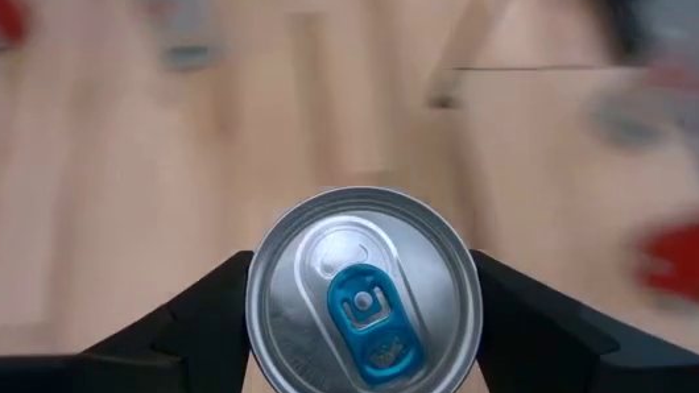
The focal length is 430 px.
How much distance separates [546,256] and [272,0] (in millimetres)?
340

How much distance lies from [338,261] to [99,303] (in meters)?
0.28

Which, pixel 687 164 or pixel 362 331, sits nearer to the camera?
pixel 362 331

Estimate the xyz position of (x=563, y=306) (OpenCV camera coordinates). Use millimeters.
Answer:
(37, 19, 76)

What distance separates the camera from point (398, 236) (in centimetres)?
9.7

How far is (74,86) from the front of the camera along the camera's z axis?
35.5 centimetres

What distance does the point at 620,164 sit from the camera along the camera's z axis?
1.155 ft

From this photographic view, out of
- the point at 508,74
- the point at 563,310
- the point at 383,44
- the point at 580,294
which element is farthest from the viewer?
the point at 383,44

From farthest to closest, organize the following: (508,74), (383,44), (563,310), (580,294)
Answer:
(383,44), (508,74), (580,294), (563,310)

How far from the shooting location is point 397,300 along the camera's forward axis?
0.09 metres

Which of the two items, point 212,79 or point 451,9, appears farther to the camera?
point 451,9

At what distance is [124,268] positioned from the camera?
308mm

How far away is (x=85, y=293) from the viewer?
11.74 inches

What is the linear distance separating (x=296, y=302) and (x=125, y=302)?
265mm

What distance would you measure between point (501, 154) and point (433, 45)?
0.492ft

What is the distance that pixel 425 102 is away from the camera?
1.314 ft

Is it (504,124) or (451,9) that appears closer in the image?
(504,124)

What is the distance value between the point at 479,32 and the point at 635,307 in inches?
11.29

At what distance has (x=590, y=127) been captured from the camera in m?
0.36

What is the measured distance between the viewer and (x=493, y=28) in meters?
0.45

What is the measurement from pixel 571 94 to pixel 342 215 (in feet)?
1.13

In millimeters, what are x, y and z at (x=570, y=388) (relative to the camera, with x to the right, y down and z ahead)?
(33, 29, 66)

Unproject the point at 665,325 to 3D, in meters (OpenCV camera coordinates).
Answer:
(0.220, 0.090, 0.309)
